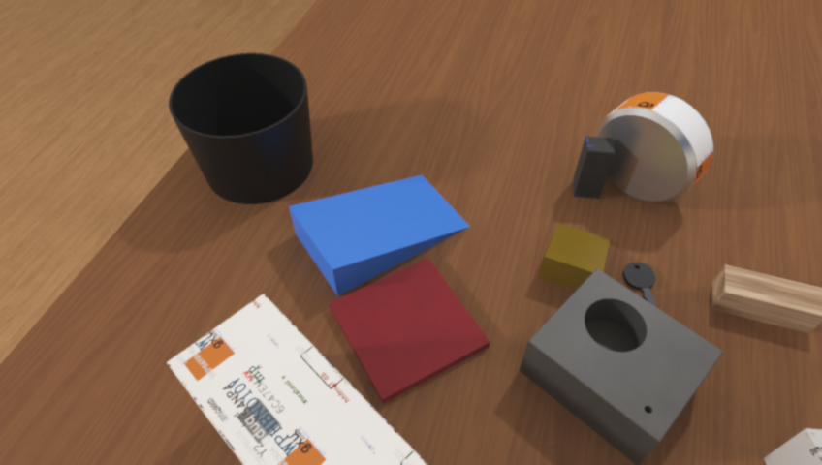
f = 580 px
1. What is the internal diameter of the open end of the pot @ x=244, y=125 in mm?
102
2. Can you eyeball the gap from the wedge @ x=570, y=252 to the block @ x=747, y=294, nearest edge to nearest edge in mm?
78
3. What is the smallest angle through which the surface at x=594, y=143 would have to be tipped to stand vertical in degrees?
90
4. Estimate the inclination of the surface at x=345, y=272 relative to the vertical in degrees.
0
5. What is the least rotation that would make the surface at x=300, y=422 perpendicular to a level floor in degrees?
90
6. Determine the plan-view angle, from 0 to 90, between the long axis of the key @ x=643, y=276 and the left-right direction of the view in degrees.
86
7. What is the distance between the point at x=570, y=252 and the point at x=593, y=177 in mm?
78
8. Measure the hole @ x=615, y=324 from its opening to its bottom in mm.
26
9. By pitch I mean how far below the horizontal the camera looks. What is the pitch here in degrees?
51
